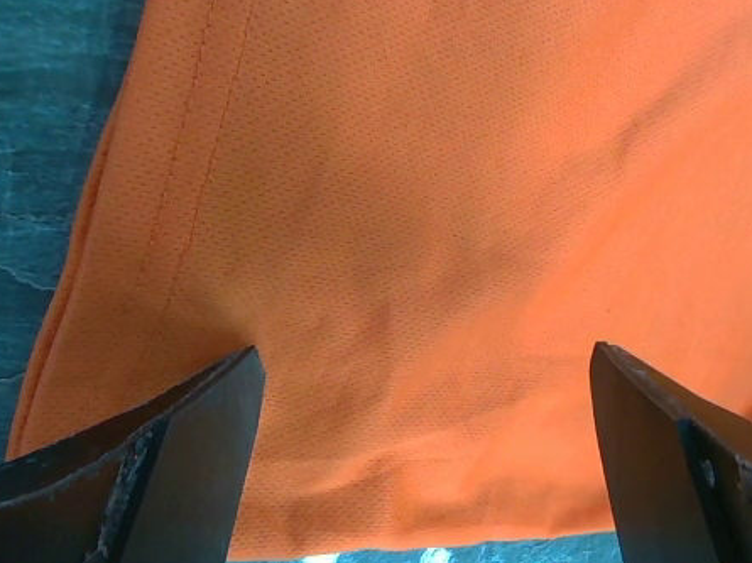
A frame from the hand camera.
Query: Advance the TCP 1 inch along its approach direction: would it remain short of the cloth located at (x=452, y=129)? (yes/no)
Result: Yes
